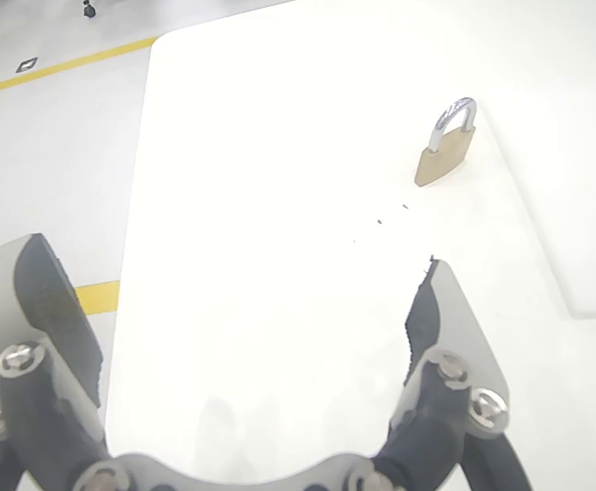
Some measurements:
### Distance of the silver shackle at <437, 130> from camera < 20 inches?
yep

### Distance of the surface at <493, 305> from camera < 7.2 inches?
nope

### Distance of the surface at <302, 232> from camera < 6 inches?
nope

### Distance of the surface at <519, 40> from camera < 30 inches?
yep

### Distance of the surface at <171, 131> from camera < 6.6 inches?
nope

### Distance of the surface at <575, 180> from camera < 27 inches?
yep

